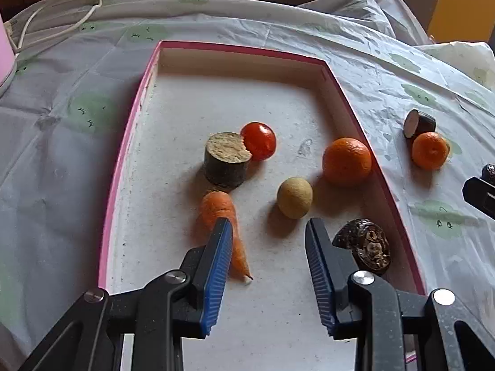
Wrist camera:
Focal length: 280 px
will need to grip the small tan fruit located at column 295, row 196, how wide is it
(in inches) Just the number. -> 0.9
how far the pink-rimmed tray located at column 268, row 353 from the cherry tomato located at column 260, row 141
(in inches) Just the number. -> 5.8
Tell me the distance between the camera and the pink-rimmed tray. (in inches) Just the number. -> 5.0
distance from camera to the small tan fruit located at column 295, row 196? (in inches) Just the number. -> 7.1
